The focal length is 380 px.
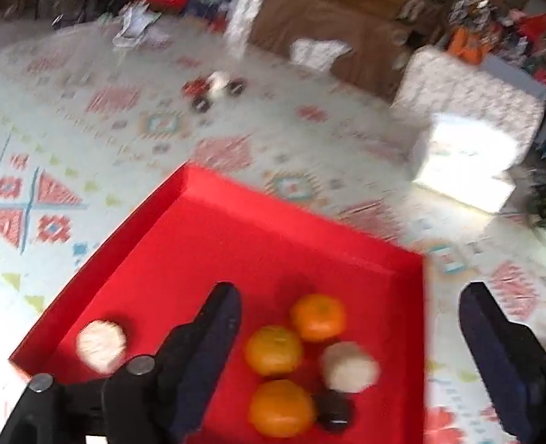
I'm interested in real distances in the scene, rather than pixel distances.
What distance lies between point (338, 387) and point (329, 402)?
0.038ft

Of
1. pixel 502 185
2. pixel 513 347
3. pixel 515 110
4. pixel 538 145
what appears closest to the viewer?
pixel 513 347

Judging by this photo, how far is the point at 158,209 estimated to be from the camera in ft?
1.010

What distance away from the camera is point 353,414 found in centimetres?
20.4

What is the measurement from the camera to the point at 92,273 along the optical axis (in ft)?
0.765

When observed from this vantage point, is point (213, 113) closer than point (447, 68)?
Yes

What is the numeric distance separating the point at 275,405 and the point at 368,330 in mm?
115

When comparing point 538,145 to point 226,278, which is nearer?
point 226,278

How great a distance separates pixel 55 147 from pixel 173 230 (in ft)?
0.591

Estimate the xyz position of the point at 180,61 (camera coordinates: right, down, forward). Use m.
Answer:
(-0.173, -0.273, 0.610)

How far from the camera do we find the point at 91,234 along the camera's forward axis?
287 mm

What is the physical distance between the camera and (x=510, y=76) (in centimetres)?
227.6

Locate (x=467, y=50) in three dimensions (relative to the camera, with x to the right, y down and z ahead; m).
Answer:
(1.327, -1.200, 2.184)

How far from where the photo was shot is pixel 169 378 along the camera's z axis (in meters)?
0.077

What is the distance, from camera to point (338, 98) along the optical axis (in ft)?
2.169

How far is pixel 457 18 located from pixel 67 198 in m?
2.849

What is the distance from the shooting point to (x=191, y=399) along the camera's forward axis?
0.257 feet
